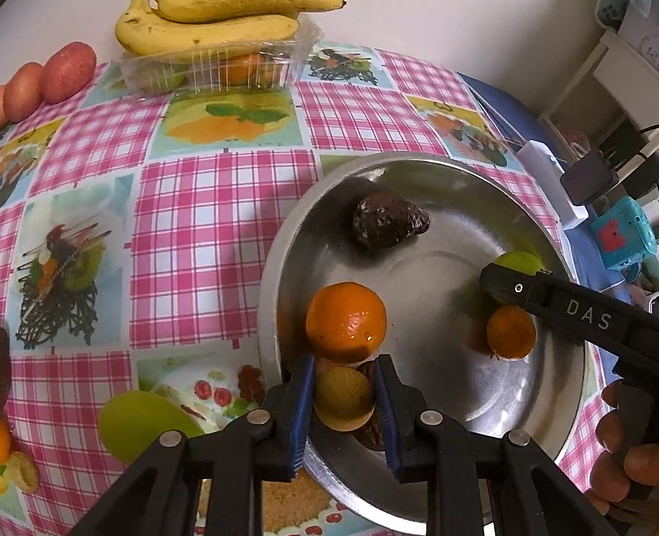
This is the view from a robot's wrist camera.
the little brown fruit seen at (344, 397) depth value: 10 centimeters
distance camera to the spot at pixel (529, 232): 20 centimeters
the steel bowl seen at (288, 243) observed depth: 14 centimeters
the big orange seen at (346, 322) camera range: 13 centimeters
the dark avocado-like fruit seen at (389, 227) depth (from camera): 16 centimeters
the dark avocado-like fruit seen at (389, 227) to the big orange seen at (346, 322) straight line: 7 centimeters
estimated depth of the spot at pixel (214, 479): 5 centimeters
